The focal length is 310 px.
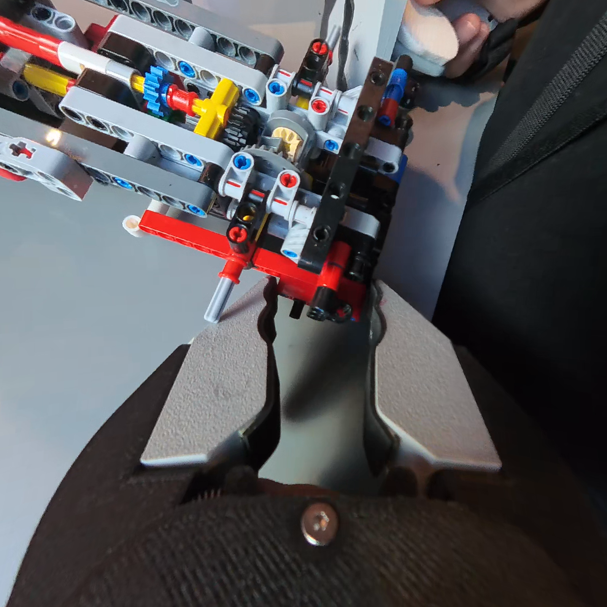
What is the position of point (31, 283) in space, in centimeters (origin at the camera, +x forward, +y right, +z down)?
(14.6, -12.0, -0.9)

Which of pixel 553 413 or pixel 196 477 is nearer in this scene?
pixel 196 477

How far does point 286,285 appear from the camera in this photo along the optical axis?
123 mm

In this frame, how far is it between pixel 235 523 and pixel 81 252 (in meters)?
0.152

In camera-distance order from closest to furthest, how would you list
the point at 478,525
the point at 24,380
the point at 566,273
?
the point at 478,525, the point at 566,273, the point at 24,380

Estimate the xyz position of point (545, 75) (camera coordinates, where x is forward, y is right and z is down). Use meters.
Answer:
(0.131, 0.109, -0.101)

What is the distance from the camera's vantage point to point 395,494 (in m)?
0.055

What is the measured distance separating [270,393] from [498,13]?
26.3 cm

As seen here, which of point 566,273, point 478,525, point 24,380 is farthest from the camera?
point 24,380

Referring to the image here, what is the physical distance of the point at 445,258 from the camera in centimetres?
18.2

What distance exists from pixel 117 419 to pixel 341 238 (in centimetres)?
8.8

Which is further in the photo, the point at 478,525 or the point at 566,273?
the point at 566,273

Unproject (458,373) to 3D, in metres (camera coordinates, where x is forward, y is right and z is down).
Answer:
(0.080, 0.042, 0.019)

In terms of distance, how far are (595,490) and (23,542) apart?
20.4cm

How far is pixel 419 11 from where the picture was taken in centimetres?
15.3

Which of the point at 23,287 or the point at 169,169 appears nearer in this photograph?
the point at 169,169

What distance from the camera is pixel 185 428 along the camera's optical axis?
0.230ft

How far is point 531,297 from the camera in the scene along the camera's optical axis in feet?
0.398

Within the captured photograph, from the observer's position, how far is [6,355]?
0.446ft

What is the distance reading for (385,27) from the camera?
14.2 centimetres

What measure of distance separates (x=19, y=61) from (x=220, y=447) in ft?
0.509

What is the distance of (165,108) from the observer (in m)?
0.116

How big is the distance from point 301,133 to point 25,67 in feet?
0.333
